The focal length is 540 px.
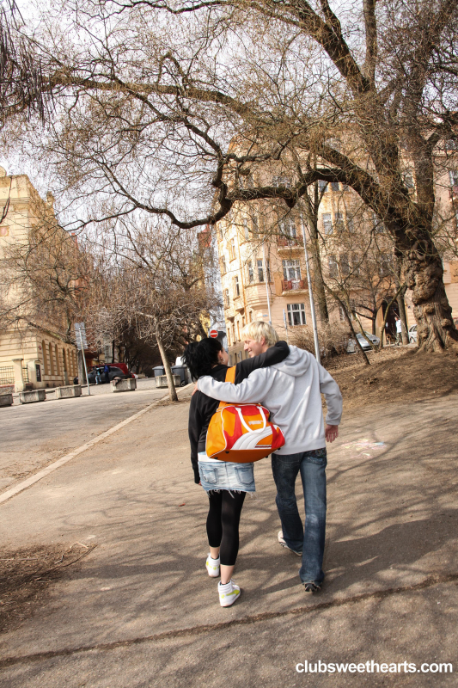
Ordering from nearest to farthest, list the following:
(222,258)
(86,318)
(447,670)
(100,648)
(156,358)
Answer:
(447,670)
(100,648)
(222,258)
(86,318)
(156,358)

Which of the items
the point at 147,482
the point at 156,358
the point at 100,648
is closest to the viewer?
the point at 100,648

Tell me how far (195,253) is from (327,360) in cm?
683

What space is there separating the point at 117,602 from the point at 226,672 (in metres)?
1.18

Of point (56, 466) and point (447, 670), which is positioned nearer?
point (447, 670)

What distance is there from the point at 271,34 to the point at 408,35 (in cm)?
203

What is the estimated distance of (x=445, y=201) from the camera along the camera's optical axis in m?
17.7

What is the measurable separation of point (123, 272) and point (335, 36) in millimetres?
8063

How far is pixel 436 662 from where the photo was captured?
7.67 ft

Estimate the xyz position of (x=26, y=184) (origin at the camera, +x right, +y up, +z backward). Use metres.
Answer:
(-3.21, 2.52, -8.60)

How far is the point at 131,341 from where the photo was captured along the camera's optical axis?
175 ft

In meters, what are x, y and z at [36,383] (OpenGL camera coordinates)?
(-13.60, -2.76, -38.38)

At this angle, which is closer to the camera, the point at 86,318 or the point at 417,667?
the point at 417,667

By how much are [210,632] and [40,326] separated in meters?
38.5

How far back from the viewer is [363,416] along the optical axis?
906 cm

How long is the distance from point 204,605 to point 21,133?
7.36 m

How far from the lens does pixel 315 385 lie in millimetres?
3389

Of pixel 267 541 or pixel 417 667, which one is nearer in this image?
pixel 417 667

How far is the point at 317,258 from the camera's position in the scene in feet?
44.1

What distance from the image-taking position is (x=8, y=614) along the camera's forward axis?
11.2 feet

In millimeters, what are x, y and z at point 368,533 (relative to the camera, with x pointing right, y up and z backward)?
(1009, -1373, -3938)

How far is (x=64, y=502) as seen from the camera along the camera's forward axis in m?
6.15

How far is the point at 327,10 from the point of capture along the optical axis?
8.91 meters
